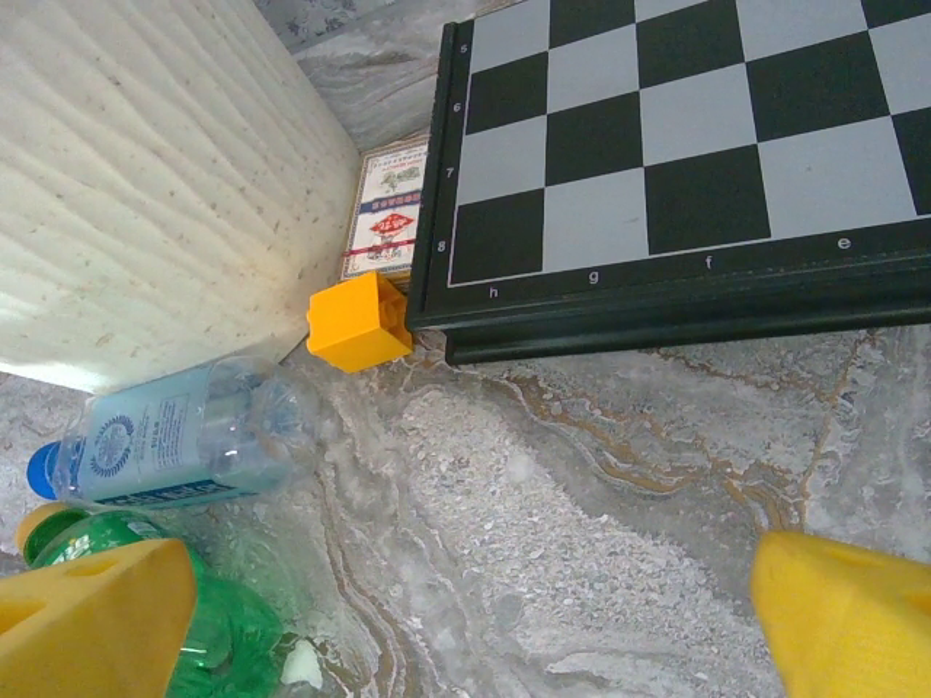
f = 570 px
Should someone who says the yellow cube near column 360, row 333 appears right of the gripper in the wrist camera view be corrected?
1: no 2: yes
2

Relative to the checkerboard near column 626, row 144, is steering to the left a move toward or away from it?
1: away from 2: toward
1

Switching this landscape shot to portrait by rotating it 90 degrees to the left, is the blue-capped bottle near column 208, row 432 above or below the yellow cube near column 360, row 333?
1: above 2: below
2

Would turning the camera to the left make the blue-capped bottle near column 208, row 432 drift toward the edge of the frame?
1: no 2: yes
1

